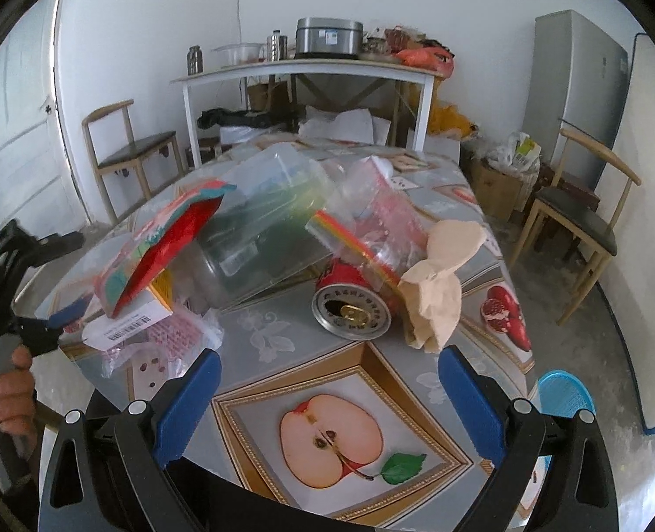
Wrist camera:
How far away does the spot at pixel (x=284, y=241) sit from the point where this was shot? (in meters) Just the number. 0.197
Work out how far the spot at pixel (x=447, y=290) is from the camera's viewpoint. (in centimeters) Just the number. 19.4
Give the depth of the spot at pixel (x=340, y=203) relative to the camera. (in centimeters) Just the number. 18.8
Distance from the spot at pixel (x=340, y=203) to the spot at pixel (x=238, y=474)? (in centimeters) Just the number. 19.8
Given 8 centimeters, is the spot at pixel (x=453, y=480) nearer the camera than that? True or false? False.
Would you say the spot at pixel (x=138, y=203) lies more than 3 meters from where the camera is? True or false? False.
